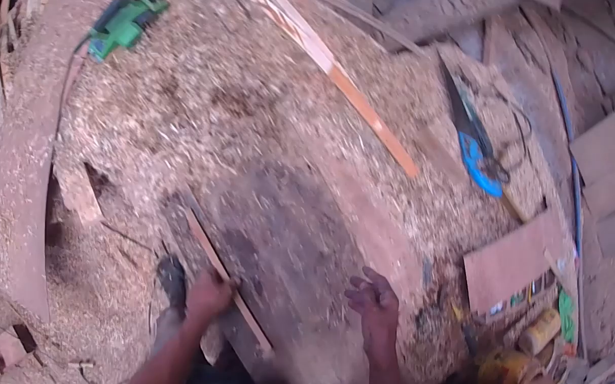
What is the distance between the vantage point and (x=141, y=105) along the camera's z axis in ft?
2.222

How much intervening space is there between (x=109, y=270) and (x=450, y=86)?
1388 mm

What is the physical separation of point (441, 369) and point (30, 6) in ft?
7.037

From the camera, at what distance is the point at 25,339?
86.2cm

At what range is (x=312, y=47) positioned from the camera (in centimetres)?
73.7

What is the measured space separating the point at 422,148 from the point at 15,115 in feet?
4.268

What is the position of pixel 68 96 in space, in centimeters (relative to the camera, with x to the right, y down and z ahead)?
(-66.0, -28.8, 65.8)

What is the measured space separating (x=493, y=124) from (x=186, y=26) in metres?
0.962

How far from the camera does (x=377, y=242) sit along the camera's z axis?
2.520 ft

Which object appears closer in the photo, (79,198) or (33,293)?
(79,198)

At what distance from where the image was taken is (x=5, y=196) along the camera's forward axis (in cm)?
67.8

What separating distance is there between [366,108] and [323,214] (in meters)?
0.296

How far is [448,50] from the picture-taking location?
896 millimetres

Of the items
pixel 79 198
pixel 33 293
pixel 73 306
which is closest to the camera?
pixel 79 198

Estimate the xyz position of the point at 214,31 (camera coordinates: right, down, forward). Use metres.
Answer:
(-0.242, -0.456, 0.762)

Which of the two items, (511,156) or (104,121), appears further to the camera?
(511,156)

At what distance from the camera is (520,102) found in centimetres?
86.6

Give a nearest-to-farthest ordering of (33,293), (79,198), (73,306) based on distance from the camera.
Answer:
(79,198) → (33,293) → (73,306)

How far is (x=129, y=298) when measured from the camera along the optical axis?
44.69 inches

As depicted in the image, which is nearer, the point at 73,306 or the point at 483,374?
the point at 483,374

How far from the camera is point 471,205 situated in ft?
2.568

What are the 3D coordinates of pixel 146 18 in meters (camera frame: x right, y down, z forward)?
(-0.410, -0.480, 0.662)

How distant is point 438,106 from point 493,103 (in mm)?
262
